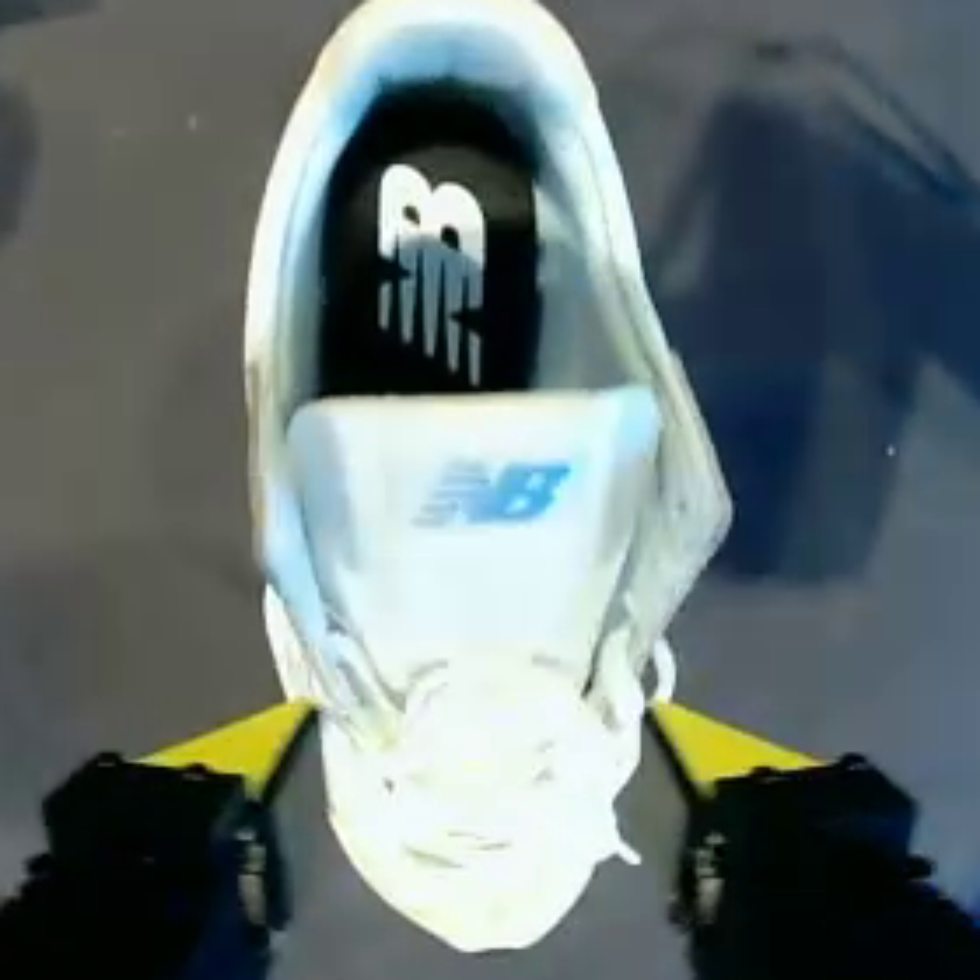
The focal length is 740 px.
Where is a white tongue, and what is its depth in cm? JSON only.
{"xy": [470, 519], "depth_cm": 12.6}
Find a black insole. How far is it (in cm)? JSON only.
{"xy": [414, 278], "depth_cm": 19.0}
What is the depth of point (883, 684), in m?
0.276
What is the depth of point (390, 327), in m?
0.193
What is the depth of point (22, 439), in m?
0.226
